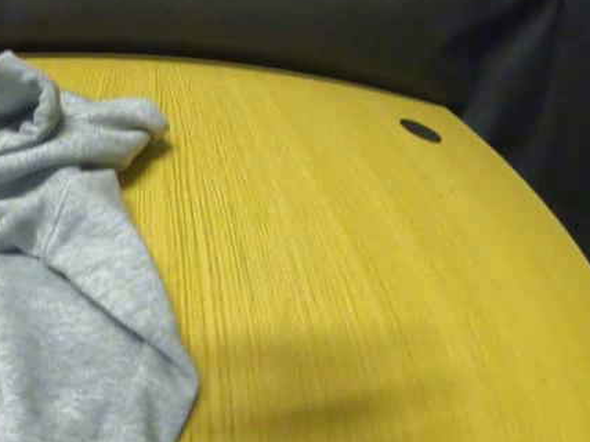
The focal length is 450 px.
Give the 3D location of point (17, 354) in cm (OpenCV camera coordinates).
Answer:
(-10.8, 6.1, 14.4)

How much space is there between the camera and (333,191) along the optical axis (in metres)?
0.343

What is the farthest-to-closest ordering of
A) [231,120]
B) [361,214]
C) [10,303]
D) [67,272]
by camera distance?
[231,120] > [361,214] > [67,272] > [10,303]

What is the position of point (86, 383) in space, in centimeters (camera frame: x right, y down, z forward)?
(-8.1, 7.5, 15.3)

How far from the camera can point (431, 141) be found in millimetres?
513

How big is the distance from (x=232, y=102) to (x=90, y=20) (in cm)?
22.2

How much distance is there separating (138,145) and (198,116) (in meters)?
0.132

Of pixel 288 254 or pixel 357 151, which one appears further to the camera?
pixel 357 151

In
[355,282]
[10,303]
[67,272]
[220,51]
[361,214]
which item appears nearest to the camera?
[10,303]

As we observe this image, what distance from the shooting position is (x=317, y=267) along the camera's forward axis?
26.3 cm

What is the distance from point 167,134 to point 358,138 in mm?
197

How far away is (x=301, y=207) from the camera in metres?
0.311

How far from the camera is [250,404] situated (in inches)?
6.93

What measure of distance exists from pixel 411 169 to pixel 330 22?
0.870 ft

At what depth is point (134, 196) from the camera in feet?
0.870

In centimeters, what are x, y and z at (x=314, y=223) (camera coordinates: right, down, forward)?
(1.3, 0.1, 30.1)

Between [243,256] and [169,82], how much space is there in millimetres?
295

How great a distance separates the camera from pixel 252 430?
0.545ft

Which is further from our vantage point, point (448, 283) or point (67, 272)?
point (448, 283)

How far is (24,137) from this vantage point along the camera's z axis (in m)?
0.202

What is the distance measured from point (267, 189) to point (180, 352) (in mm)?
169

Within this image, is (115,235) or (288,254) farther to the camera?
(288,254)

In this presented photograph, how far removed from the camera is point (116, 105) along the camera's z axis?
273mm
